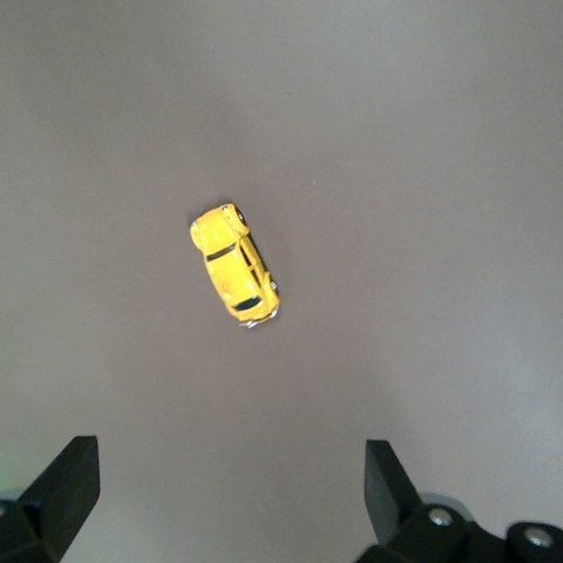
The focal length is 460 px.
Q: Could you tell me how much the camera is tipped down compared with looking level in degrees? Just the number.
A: 74
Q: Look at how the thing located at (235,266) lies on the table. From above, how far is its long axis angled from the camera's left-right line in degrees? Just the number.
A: 62
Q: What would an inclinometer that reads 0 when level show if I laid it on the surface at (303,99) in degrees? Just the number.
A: 0
